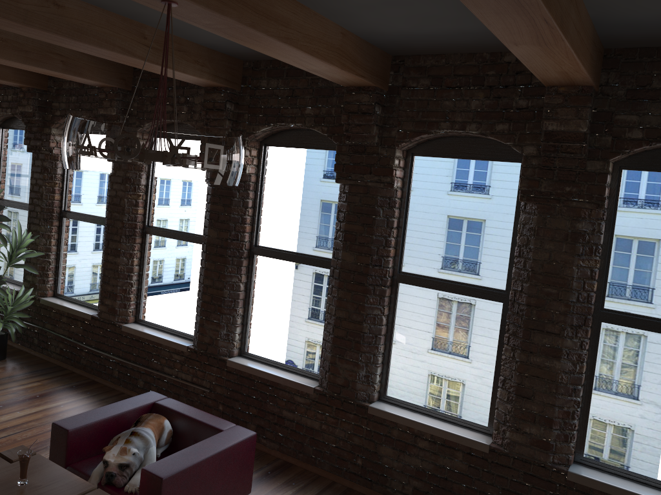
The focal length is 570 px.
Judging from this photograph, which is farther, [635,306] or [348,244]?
[348,244]

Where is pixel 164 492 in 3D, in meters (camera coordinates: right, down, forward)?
(-0.95, 1.57, 3.30)

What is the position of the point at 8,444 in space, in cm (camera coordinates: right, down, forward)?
(-262, 182, 465)

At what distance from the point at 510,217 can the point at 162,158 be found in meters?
2.67

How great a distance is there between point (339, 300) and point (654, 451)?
235 cm

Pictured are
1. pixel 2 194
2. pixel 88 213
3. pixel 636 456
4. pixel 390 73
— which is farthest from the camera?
pixel 2 194

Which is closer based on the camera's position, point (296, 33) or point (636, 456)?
point (296, 33)

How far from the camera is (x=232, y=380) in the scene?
520 cm

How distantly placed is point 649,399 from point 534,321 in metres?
0.82

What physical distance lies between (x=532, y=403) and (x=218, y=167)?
270 centimetres

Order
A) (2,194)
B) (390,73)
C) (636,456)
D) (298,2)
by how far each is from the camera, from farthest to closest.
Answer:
(2,194)
(390,73)
(636,456)
(298,2)

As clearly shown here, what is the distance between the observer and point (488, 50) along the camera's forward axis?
3.90 m

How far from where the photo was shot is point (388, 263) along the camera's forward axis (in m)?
4.46

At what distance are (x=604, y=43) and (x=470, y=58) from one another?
2.88 feet

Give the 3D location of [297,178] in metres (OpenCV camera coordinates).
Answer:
(-0.29, -0.38, 5.07)

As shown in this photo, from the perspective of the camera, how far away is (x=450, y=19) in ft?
10.9

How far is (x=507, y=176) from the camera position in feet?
13.5

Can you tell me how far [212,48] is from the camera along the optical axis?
4.74m

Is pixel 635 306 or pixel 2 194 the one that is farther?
pixel 2 194

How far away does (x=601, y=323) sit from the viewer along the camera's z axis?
375 centimetres

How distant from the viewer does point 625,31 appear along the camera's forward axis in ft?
10.5

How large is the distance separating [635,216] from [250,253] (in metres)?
3.16

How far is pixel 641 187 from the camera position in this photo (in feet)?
12.0
